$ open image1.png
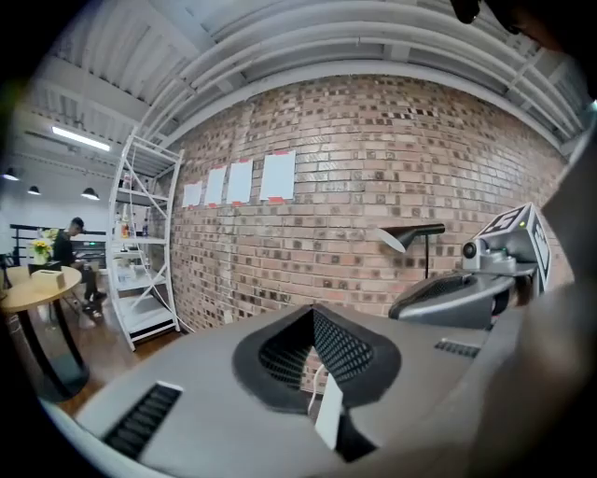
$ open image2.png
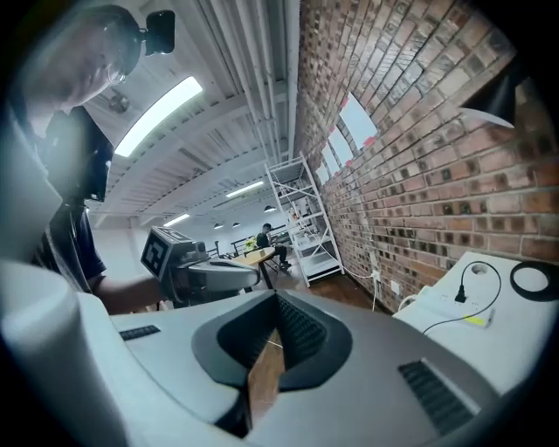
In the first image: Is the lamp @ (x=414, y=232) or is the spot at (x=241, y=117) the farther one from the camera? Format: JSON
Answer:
{"estimate": "spot at (x=241, y=117)"}
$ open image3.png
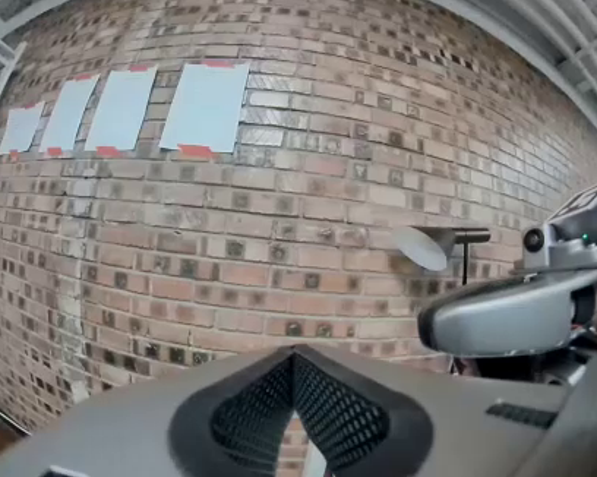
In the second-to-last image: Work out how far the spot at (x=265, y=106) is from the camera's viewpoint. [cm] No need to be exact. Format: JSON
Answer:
{"estimate_cm": 137}
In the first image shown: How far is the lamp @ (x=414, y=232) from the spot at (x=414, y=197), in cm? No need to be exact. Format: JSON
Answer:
{"estimate_cm": 22}
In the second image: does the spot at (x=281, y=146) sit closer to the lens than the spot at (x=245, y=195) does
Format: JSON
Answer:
{"estimate": true}
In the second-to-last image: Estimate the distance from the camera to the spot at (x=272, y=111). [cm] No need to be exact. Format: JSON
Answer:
{"estimate_cm": 149}
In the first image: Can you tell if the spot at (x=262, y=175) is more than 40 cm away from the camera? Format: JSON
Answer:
{"estimate": true}
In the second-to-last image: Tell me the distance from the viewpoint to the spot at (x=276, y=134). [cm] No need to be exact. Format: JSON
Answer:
{"estimate_cm": 207}
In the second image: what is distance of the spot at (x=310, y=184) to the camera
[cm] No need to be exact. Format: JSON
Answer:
{"estimate_cm": 221}
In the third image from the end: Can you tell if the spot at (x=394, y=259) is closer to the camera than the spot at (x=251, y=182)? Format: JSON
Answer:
{"estimate": true}
